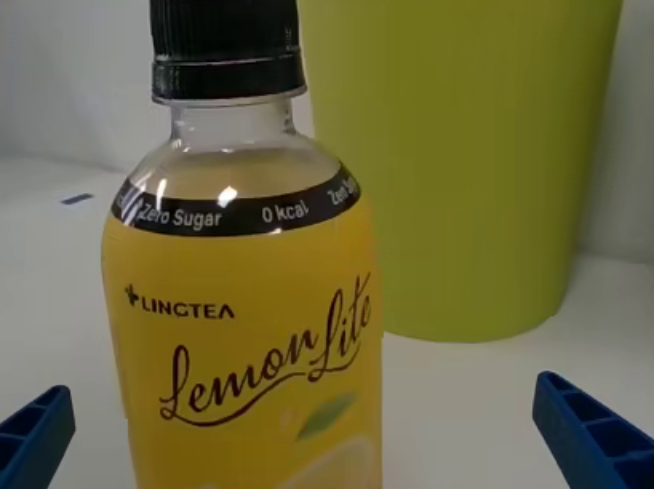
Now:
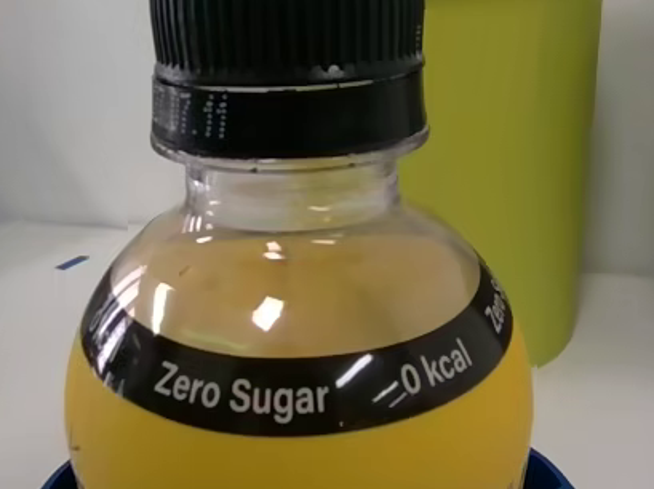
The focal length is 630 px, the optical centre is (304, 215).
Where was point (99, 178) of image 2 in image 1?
[112, 120]
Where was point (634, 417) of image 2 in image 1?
[608, 388]
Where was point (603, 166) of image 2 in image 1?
[610, 150]
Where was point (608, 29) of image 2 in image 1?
[630, 11]
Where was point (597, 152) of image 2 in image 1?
[605, 135]
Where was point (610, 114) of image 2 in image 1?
[622, 97]
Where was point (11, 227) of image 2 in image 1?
[21, 162]
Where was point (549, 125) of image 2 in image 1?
[558, 93]
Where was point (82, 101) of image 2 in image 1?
[101, 42]
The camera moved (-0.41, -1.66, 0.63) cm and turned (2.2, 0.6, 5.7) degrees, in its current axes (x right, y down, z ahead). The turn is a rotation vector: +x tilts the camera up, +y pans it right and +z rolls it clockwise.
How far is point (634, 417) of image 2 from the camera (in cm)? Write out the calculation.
Match in image 1: (608, 388)
Lens distortion: small
With the camera's turn undone = (608, 388) rotated by (-2.2, -0.6, -5.7) degrees = (620, 382)
Parallax in y = 382 − 417 = -35 px
Pixels from centre = 382 − 215 = 167 px
Depth = (focal length × move down − pixels from centre × move ahead) ÷ parallax = (630 × (-1.66) − 167 × 0.63) ÷ (-35) = (-1045.8 − 105.21) ÷ (-35) = -1151.01 ÷ (-35) = 32.9 cm
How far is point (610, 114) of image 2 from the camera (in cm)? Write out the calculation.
Match in image 1: (622, 97)
Lens distortion: small
With the camera's turn undone = (622, 97) rotated by (-2.2, -0.6, -5.7) degrees = (600, 92)
Parallax in y = 92 − 114 = -22 px
Pixels from centre = 92 − 215 = -123 px
Depth = (focal length × move down − pixels from centre × move ahead) ÷ parallax = (630 × (-1.66) − (-123) × 0.63) ÷ (-22) = (-1045.8 − (-77.49)) ÷ (-22) = -968.31 ÷ (-22) = 44.0 cm
